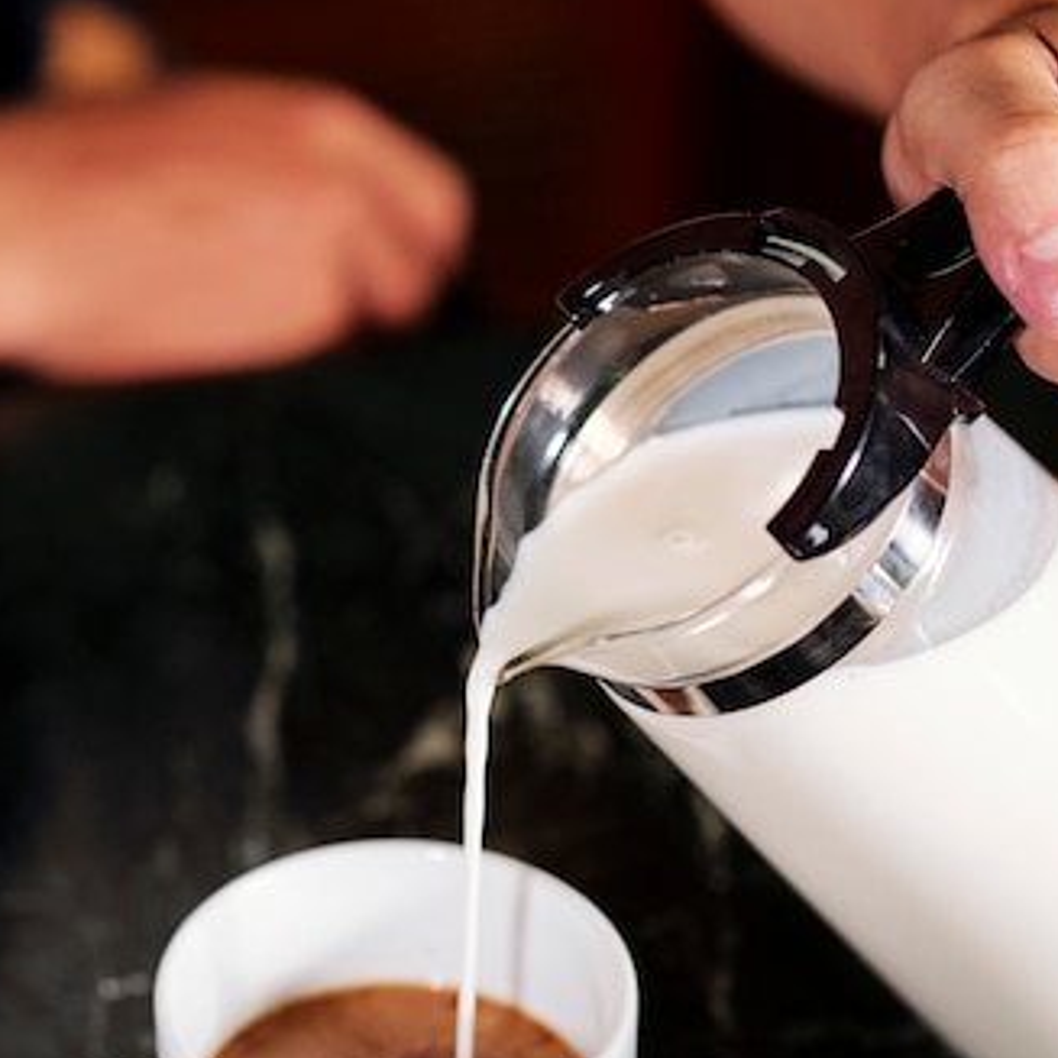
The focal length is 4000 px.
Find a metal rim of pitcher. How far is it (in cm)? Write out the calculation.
Pixel: (829, 626)
Endpoints: (684, 716), (946, 496)
Span in the image = √((946 - 684)² + (716 - 496)²) = 342 px
Physical span ≈ 5.9 cm
Distance = focal length × physical span / span in the image = 4000 × 5.9 / 342 = 69.0 cm
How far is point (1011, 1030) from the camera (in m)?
0.765
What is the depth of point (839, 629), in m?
0.690
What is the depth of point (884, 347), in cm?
67.4
